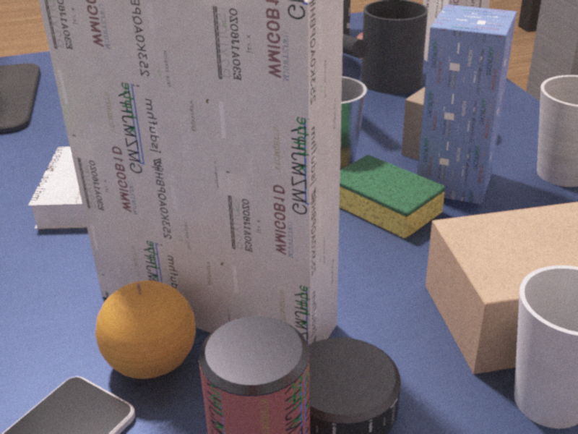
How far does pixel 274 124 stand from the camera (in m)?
0.483

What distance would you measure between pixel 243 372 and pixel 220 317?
7.54 inches

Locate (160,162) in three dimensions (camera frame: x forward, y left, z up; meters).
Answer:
(0.547, 0.096, 0.041)

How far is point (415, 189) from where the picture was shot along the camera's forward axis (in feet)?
2.464

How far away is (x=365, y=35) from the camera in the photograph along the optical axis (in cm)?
100.3

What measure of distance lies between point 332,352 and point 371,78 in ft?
1.837

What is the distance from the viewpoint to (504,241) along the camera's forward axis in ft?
1.980

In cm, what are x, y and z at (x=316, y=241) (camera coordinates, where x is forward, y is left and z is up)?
(53.6, -2.0, -1.8)

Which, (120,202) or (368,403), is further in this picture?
(120,202)

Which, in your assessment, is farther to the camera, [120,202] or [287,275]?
[120,202]

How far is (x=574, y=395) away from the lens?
50.9 centimetres

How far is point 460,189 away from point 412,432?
1.061 feet

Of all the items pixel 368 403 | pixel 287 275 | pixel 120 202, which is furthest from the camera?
pixel 120 202

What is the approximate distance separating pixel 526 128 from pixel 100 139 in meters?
0.577

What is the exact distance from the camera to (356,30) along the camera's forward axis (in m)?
1.236

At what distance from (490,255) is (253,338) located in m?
0.236

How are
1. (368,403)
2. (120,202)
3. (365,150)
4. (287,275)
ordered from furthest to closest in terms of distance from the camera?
1. (365,150)
2. (120,202)
3. (287,275)
4. (368,403)

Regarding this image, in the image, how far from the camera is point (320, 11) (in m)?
0.446

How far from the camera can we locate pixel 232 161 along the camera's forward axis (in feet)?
1.692

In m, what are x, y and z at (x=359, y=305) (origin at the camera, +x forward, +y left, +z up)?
(0.652, -0.063, -0.079)

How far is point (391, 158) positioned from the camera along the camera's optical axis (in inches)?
34.30

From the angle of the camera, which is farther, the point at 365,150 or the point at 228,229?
the point at 365,150

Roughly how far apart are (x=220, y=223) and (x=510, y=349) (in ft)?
0.807
